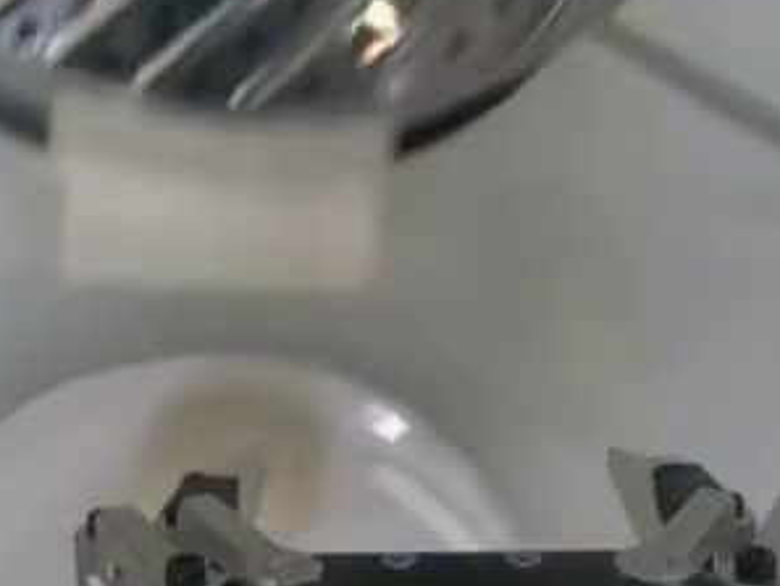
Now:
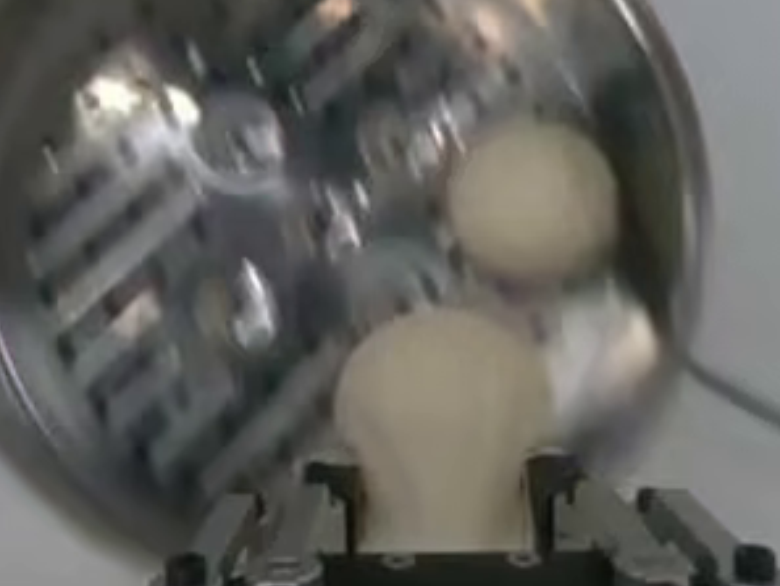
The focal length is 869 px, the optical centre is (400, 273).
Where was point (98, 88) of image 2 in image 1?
out of view
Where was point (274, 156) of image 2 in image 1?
out of view
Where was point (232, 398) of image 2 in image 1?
out of view
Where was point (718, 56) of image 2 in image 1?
out of view
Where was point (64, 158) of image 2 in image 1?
out of view
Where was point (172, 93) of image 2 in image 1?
out of view
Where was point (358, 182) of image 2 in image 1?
out of view
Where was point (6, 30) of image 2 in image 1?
out of view
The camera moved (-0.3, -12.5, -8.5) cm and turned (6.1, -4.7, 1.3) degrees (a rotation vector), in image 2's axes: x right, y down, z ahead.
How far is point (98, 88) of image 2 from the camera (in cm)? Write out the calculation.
Same point in image 1: out of view, so can't triangulate
Depth ~ 38.0 cm
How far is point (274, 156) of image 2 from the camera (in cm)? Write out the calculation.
Same point in image 1: out of view, so can't triangulate
Depth ~ 38.4 cm
